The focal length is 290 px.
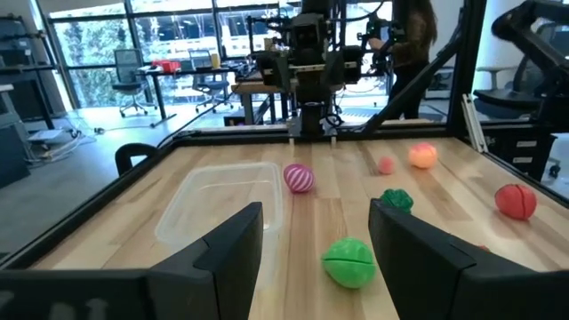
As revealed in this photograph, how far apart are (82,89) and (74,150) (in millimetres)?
1517

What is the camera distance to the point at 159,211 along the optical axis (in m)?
0.477

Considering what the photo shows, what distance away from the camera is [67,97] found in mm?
4333

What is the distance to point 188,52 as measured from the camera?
13.535 ft

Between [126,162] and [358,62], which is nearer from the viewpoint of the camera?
[358,62]

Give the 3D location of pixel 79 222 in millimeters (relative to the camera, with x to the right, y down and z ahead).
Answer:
(-324, 93, 445)

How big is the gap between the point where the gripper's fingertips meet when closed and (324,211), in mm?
347

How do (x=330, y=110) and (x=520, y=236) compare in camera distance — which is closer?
(x=520, y=236)

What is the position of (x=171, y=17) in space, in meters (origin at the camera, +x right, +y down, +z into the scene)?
(-1.626, -2.041, 3.998)

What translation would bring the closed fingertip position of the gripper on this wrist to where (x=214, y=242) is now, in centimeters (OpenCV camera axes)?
(-2.8, 0.1, -3.8)

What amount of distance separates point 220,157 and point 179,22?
4091mm

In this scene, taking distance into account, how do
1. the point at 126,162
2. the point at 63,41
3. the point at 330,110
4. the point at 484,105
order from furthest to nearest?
the point at 63,41 > the point at 484,105 > the point at 330,110 > the point at 126,162

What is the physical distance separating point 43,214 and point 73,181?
0.555 m

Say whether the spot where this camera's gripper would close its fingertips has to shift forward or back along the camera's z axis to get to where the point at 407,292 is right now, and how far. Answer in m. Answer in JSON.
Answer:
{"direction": "back", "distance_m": 0.032}

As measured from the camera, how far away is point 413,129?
0.746 metres

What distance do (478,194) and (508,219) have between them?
0.234ft

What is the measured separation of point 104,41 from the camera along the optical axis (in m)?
4.142

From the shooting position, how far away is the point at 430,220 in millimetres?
407

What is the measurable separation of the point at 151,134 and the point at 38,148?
3.984 feet

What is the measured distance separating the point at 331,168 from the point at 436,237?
1.717ft

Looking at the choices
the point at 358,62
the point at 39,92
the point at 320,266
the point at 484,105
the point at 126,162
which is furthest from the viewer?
the point at 39,92

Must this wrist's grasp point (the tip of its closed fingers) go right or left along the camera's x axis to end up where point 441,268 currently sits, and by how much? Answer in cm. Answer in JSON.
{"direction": "right", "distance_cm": 2.4}

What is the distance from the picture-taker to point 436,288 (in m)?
0.065

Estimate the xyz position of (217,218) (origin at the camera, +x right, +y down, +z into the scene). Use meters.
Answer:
(-0.109, 0.085, 0.446)

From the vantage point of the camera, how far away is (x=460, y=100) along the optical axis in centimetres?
70.7

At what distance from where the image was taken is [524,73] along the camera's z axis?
2.319 m

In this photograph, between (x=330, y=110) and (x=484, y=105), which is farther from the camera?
(x=484, y=105)
